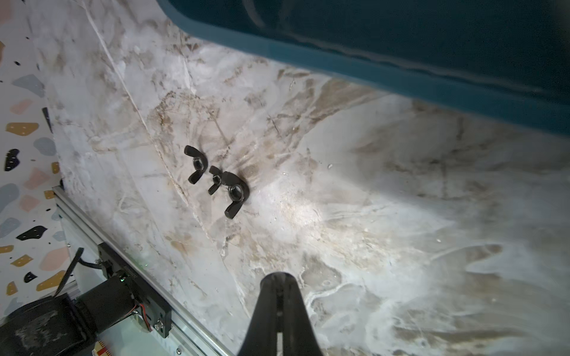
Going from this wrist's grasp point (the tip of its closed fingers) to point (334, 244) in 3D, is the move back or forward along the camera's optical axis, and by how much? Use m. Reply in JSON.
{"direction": "forward", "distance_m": 0.055}

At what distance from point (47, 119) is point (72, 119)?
0.167 metres

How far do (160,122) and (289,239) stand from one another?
0.579ft

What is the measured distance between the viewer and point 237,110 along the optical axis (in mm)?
163

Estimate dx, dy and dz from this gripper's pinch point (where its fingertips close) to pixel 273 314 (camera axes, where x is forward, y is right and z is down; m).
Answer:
(-0.023, -0.003, -0.004)

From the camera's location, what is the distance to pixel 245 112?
0.160 m

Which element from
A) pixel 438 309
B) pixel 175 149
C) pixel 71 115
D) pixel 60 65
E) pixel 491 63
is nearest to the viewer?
pixel 491 63

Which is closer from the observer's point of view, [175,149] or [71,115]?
[175,149]

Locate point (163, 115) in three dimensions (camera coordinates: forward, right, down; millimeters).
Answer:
(209, -122, -59)

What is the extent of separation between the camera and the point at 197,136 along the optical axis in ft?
0.629

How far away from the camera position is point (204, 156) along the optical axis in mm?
191

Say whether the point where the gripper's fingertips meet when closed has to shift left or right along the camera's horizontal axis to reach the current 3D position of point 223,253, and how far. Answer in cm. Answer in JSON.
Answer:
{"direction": "left", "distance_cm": 6.1}

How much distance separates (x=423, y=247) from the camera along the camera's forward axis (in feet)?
0.399

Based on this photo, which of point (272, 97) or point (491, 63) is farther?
point (272, 97)

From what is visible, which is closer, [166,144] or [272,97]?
[272,97]

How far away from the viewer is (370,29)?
106 mm

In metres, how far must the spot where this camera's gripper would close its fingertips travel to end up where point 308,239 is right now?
0.068

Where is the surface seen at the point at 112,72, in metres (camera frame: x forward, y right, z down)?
(0.235, -0.198, -0.115)

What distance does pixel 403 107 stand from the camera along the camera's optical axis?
0.110 m

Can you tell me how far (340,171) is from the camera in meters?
0.135

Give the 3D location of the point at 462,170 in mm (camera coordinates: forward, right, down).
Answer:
(104, 95, -3)

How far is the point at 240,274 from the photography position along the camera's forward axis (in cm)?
20.9

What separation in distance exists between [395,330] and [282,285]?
4.46 inches

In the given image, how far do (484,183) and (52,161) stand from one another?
0.692 meters

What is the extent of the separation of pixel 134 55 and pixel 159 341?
16.57 inches

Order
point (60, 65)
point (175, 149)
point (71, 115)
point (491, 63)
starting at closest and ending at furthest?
point (491, 63)
point (175, 149)
point (60, 65)
point (71, 115)

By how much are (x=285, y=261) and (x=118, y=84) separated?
0.266 m
